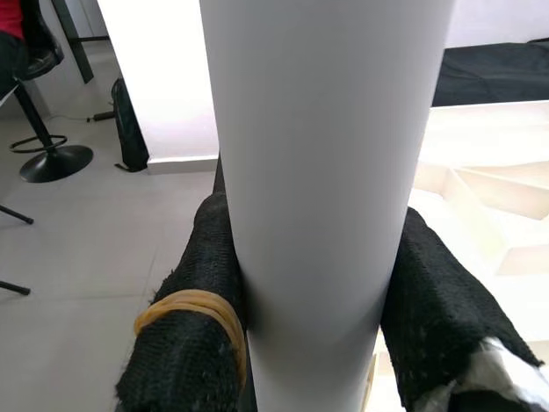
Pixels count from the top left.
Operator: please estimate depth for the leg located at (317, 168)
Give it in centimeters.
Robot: Roughly 5.3 cm.
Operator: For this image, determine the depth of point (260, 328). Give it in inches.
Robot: It's about 3.0 in away.
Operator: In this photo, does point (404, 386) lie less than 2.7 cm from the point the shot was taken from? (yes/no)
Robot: No.
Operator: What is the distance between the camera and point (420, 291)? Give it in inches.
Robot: Looks like 2.4 in.
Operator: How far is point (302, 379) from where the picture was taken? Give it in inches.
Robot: Somewhere near 3.2 in.
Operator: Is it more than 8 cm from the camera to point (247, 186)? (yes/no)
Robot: No.
